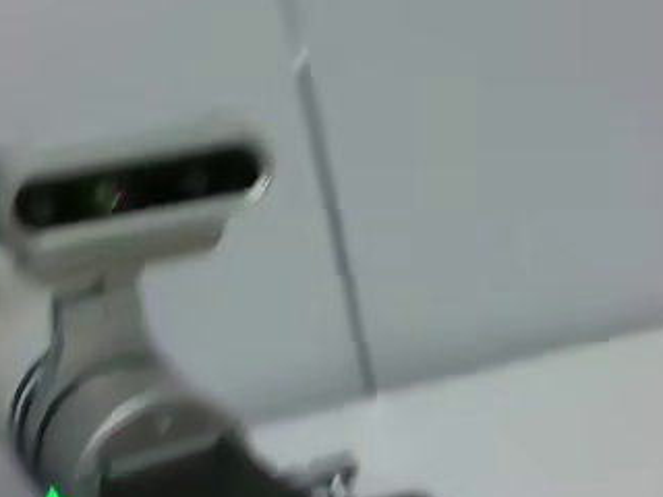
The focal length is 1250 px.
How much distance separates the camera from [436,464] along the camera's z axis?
0.701 meters

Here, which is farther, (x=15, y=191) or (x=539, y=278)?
(x=539, y=278)

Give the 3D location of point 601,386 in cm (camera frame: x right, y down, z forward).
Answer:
(16.1, 8.2, 75.0)

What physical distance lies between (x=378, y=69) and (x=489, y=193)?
0.109 metres

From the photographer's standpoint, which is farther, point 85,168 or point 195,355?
point 195,355

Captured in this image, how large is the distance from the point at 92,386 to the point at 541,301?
0.457 m

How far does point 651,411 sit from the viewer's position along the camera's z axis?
0.701m

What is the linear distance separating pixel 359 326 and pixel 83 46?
25.0 centimetres

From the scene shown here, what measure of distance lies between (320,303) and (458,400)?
0.112 meters

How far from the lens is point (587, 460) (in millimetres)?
665

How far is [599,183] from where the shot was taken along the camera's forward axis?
80.2cm

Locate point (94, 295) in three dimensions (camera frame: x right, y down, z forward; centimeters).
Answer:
(-8.0, 1.6, 42.6)

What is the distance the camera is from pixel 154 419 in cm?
40.4

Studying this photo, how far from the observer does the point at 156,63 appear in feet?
2.539

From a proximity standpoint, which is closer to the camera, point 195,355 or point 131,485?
point 131,485

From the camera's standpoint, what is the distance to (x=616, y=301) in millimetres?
823

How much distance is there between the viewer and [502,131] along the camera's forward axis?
2.597 ft

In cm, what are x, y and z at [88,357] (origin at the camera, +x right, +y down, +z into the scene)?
(-8.2, 3.6, 42.7)

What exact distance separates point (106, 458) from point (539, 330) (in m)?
0.477

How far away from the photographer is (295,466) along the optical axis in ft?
2.420

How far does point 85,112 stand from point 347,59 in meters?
0.166
